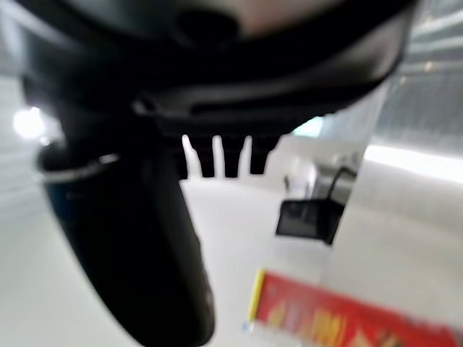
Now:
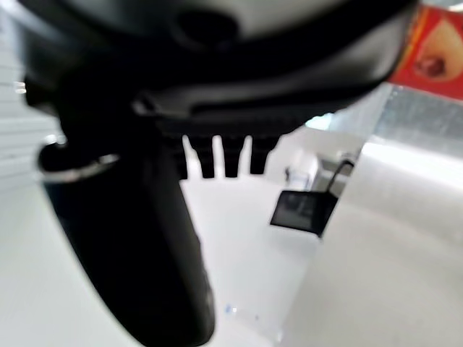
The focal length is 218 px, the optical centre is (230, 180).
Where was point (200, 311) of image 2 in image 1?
on the gripper
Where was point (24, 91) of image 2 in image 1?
on the gripper
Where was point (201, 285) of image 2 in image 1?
on the gripper
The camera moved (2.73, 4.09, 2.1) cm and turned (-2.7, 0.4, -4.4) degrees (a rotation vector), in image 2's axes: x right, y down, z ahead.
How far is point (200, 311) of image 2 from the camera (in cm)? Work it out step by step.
In image 1: it moves with the camera, so can't triangulate
Depth ≈ 6.8 cm
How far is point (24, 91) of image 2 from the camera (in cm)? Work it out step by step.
In image 1: it moves with the camera, so can't triangulate
Depth ≈ 5.8 cm
